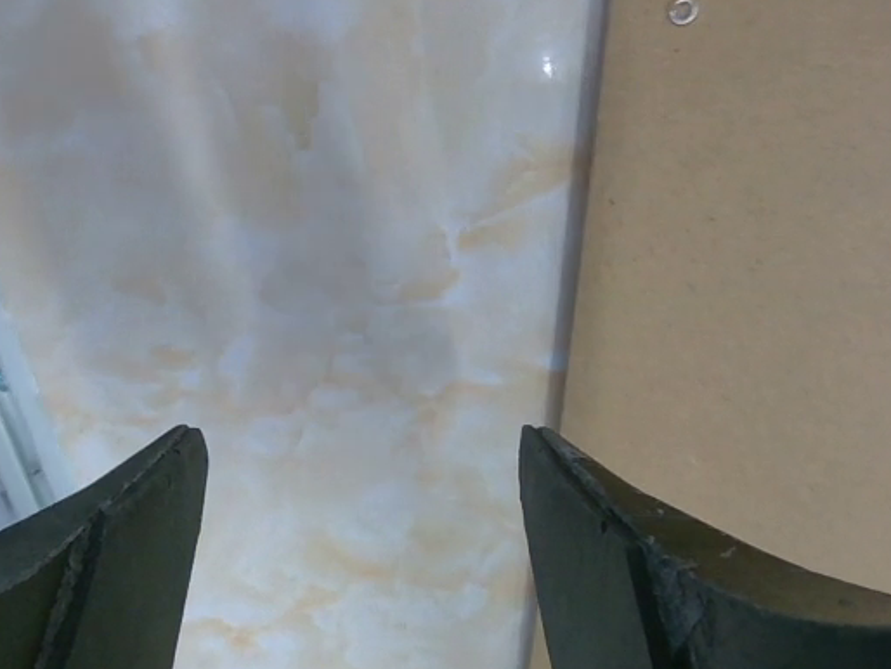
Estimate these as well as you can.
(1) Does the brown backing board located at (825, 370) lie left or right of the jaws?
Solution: Compared with the jaws, the brown backing board located at (825, 370) is off to the right.
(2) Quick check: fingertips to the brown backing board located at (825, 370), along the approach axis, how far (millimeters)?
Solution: In the pointing direction, the distance still to close between the jaws and the brown backing board located at (825, 370) is 21 mm.
